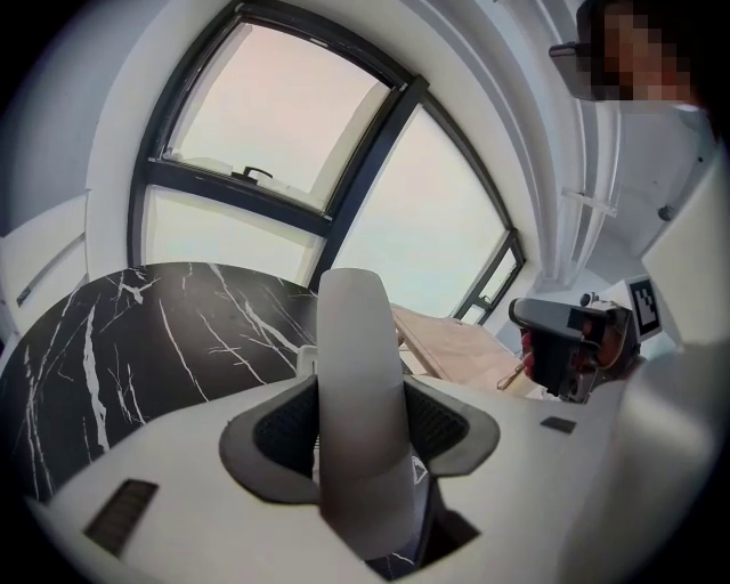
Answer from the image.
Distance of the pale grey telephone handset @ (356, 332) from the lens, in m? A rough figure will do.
0.10m

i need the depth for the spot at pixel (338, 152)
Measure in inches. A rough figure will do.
26in

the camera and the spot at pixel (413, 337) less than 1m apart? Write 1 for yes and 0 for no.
1

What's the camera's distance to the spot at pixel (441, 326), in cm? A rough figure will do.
79cm

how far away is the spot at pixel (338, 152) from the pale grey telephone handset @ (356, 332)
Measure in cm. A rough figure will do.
86cm

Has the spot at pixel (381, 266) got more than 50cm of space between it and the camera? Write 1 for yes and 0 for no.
1

